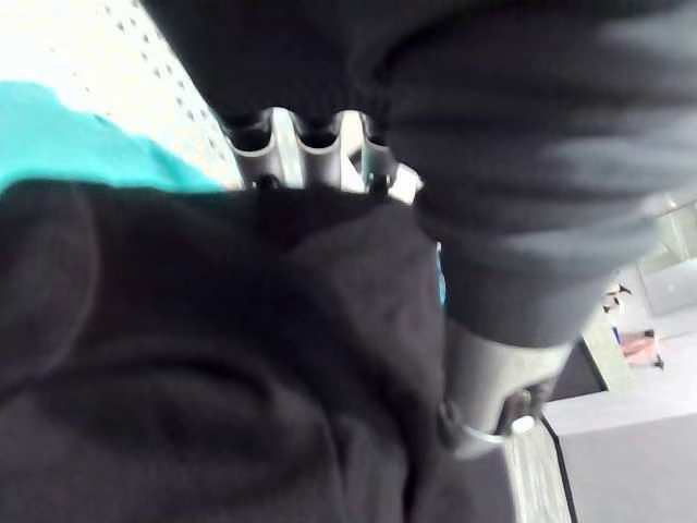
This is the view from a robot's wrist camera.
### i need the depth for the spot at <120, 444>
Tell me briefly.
The depth at the spot at <120, 444> is 0.099 meters.

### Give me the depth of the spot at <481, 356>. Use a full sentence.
Relative to the camera, the spot at <481, 356> sits at a depth of 0.073 meters.

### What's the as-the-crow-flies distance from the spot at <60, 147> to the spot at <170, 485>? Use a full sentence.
The distance separating the spot at <60, 147> and the spot at <170, 485> is roughly 0.143 meters.

